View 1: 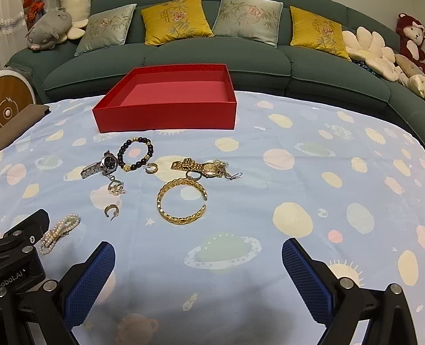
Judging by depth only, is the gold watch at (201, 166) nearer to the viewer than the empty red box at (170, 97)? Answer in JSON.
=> {"result": true}
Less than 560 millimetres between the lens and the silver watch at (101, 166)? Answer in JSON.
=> {"result": true}
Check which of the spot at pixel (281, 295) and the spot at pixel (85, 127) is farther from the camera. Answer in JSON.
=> {"result": "spot at pixel (85, 127)"}
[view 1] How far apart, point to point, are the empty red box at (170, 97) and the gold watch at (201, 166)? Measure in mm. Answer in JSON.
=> {"result_mm": 237}
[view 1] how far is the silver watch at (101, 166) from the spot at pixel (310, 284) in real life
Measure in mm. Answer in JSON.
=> {"result_mm": 271}
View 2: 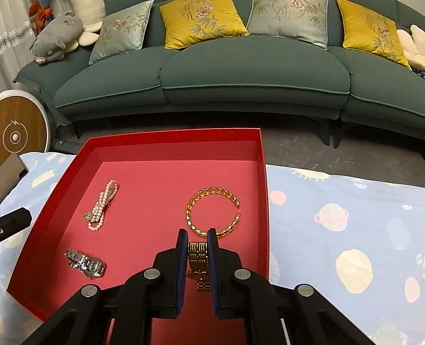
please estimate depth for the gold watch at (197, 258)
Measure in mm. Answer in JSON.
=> {"result_mm": 117}
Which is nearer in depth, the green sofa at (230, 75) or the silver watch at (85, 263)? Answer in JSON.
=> {"result": "silver watch"}
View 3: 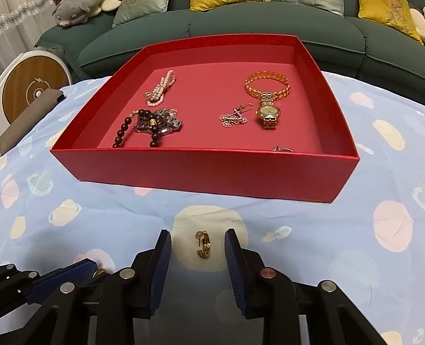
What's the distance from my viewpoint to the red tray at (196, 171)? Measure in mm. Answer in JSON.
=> {"result_mm": 133}
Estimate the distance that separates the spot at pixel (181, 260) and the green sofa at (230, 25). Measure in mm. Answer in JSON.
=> {"result_mm": 814}
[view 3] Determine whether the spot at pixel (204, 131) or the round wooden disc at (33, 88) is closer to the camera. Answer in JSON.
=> {"result": "spot at pixel (204, 131)"}
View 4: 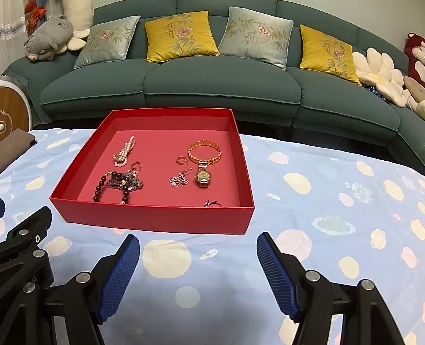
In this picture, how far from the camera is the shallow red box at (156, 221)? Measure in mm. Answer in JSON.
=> {"result_mm": 215}
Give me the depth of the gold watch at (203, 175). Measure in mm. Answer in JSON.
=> {"result_mm": 288}
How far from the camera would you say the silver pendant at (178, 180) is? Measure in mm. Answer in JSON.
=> {"result_mm": 294}
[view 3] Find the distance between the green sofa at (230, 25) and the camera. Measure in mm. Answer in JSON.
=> {"result_mm": 639}
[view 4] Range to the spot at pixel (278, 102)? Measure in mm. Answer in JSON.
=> {"result_mm": 832}
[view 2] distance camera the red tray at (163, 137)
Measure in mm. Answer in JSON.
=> {"result_mm": 249}
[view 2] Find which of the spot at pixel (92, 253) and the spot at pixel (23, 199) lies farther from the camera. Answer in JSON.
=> {"result": "spot at pixel (23, 199)"}
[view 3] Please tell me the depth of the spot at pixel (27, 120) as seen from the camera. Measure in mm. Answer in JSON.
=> {"result_mm": 318}
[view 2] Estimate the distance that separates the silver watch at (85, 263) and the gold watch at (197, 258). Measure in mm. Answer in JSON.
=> {"result_mm": 129}
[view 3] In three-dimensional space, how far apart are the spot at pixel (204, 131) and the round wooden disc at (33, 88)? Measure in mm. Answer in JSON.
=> {"result_mm": 1114}
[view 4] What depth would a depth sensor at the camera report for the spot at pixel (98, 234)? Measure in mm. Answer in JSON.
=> {"result_mm": 216}
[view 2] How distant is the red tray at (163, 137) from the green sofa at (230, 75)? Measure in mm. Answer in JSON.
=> {"result_mm": 507}
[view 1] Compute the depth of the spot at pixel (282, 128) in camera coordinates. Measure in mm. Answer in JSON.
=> {"result_mm": 345}
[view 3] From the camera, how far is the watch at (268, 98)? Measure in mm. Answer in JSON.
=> {"result_mm": 200}
